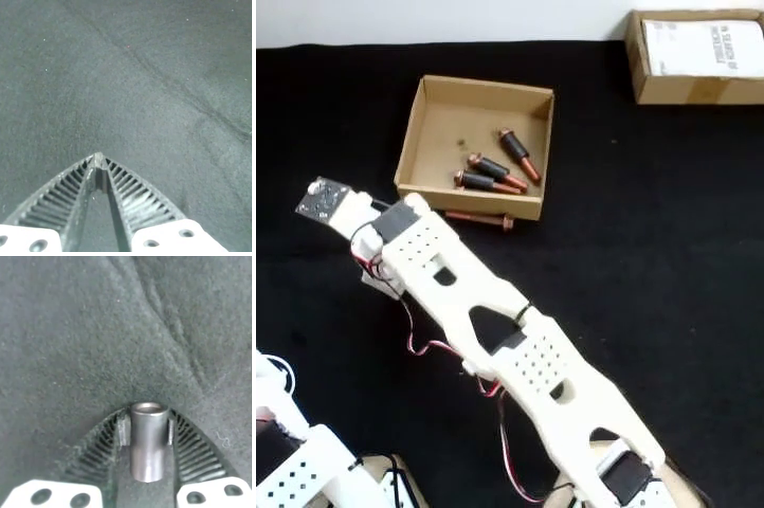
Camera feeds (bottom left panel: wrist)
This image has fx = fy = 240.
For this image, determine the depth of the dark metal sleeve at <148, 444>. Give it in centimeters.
I'd estimate 11.8 centimeters.
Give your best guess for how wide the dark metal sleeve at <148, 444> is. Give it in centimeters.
Probably around 2.0 centimeters.
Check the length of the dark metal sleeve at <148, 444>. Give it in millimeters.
I'd put the dark metal sleeve at <148, 444> at 41 millimeters.
